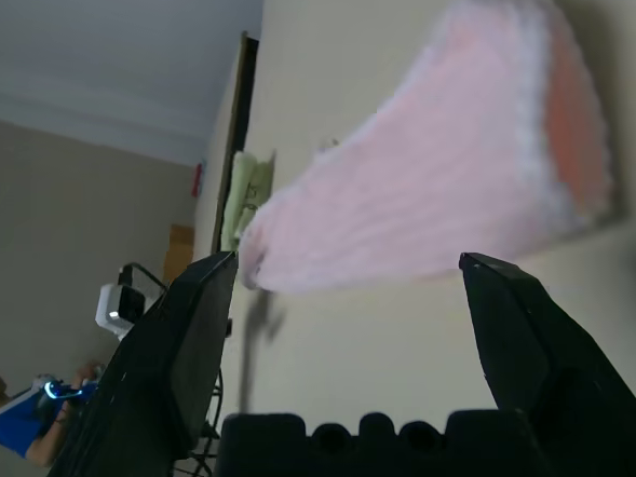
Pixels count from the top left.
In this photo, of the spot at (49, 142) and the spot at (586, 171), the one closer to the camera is the spot at (586, 171).
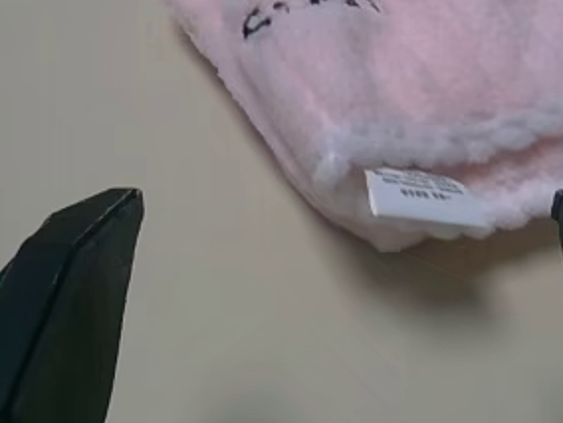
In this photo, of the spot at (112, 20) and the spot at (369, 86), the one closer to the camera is the spot at (369, 86).
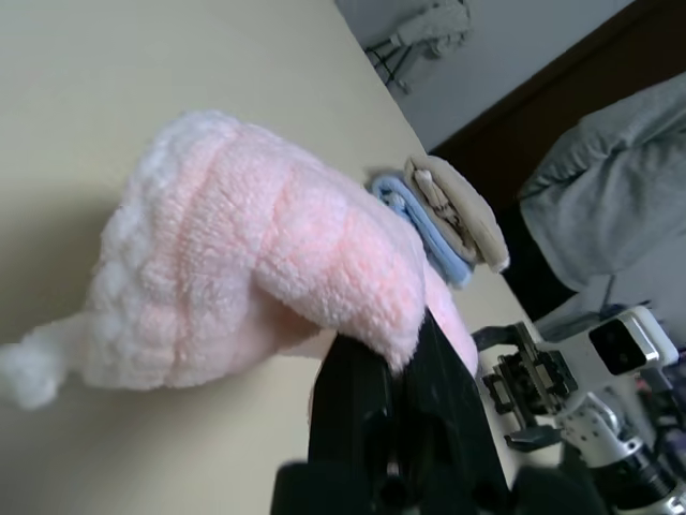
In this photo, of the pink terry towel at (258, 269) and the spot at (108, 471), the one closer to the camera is the pink terry towel at (258, 269).
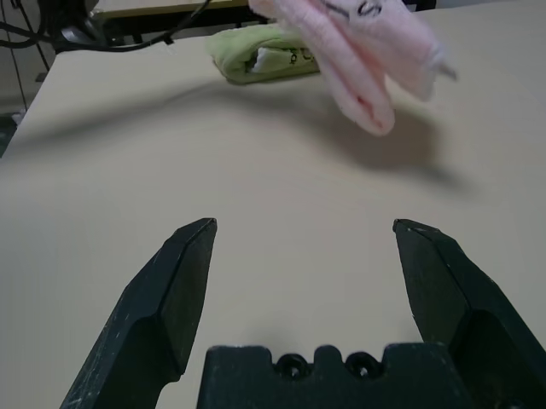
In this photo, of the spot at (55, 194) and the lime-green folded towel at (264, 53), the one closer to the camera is the spot at (55, 194).
